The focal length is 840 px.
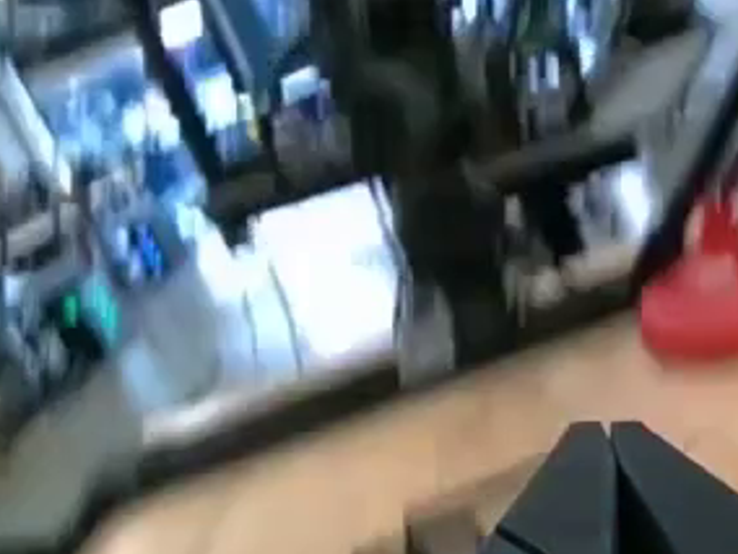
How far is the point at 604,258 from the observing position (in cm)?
73.4

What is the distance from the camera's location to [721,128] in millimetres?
603

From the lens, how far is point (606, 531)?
0.071 meters

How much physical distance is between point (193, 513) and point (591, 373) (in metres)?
0.322

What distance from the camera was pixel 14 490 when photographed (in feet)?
11.677

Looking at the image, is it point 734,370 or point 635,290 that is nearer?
point 734,370

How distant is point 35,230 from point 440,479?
4117 mm

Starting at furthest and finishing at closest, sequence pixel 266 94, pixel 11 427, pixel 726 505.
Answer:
1. pixel 11 427
2. pixel 266 94
3. pixel 726 505

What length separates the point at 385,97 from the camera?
2.129 feet

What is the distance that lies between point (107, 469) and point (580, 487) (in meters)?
0.769

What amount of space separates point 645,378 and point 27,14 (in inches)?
167.48

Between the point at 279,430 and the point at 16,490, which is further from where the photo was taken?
the point at 16,490

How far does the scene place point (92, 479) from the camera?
78.8cm

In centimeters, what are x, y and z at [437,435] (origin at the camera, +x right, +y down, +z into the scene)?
(5.2, 11.7, 62.0)

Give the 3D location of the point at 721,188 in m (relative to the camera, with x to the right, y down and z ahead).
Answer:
(0.241, -0.061, 0.547)

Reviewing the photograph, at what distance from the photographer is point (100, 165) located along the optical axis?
4353 mm

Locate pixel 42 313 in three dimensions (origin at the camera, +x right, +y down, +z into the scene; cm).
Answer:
(-150.8, 17.8, 432.2)

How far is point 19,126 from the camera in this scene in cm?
432.9

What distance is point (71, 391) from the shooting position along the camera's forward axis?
446.8 centimetres

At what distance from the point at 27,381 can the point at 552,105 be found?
144.71 inches

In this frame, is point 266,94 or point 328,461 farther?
point 266,94

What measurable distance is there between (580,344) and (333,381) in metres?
0.228

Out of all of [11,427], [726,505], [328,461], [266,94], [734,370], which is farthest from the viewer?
[11,427]
